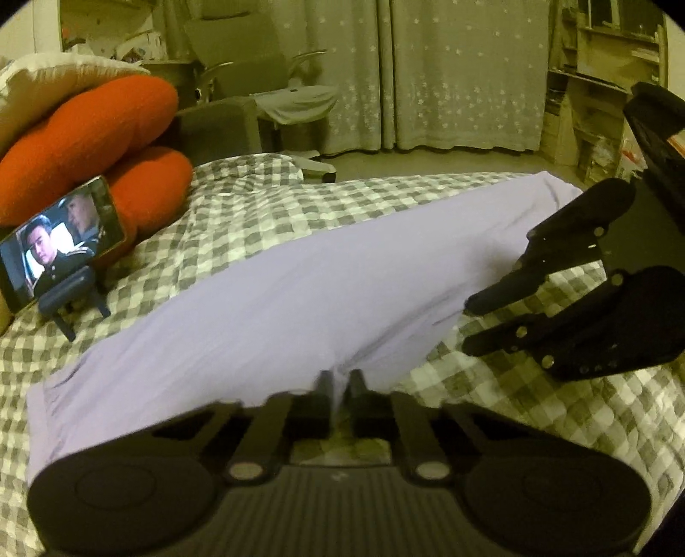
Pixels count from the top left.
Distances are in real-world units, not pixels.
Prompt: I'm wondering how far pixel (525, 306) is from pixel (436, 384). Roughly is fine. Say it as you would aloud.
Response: one hundred eleven millimetres

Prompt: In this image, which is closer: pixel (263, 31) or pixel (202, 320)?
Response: pixel (202, 320)

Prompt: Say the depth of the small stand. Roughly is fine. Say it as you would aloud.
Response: two hundred twenty-seven millimetres

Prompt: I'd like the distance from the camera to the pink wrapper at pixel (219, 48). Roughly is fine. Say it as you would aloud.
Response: pink wrapper not found

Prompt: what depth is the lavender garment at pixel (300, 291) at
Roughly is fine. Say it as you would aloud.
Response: two hundred thirty-seven millimetres

